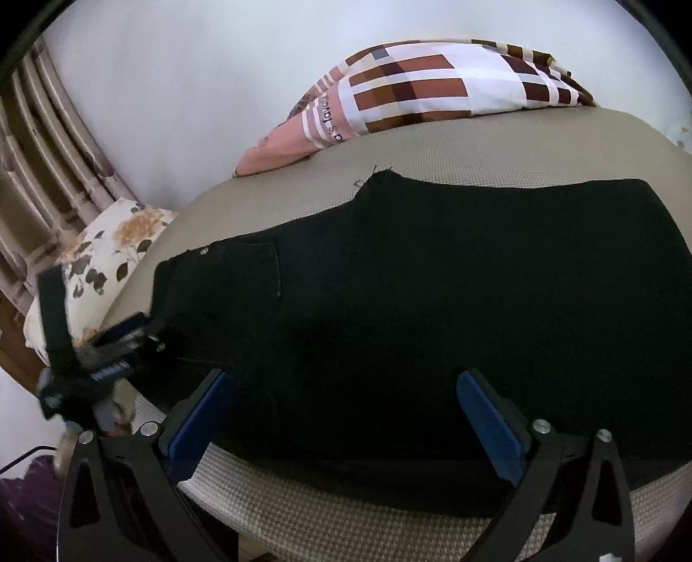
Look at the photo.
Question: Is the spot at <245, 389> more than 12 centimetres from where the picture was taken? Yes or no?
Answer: Yes.

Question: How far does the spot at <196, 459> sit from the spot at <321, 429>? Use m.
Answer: roughly 0.070 metres

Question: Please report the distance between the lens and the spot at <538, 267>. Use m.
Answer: Its depth is about 0.124 metres.

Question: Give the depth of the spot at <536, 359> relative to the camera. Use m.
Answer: Close to 0.101 metres.

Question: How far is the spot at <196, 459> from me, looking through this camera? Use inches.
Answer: The camera is 2.7 inches from the spot at <196, 459>.

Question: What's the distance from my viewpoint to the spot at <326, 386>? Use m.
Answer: That's 0.139 metres.

